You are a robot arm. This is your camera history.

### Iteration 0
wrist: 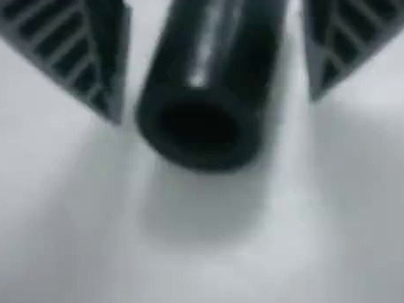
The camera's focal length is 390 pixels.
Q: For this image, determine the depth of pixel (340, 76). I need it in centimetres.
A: 8.3 cm
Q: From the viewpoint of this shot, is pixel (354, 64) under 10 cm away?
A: Yes
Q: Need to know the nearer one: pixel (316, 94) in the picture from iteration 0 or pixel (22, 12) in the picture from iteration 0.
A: Pixel (22, 12) in the picture from iteration 0

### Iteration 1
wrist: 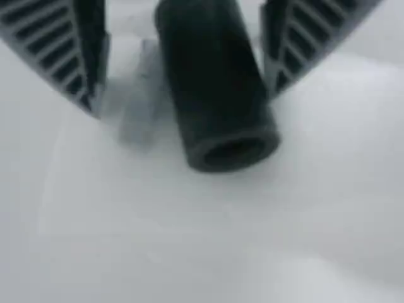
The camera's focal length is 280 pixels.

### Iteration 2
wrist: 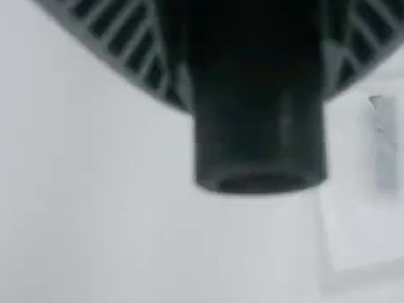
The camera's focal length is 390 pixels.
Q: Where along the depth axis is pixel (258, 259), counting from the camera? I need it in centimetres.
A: 21.8 cm
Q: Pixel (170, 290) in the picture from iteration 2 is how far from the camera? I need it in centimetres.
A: 22.2 cm
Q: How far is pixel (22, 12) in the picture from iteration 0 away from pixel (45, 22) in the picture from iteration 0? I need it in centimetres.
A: 0.5 cm
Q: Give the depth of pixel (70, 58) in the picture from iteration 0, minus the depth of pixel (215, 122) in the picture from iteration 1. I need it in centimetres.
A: -2.0 cm
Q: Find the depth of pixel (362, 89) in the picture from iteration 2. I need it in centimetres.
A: 21.4 cm
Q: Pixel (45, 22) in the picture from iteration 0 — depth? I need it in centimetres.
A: 7.3 cm
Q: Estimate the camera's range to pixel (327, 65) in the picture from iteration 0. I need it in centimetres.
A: 8.5 cm
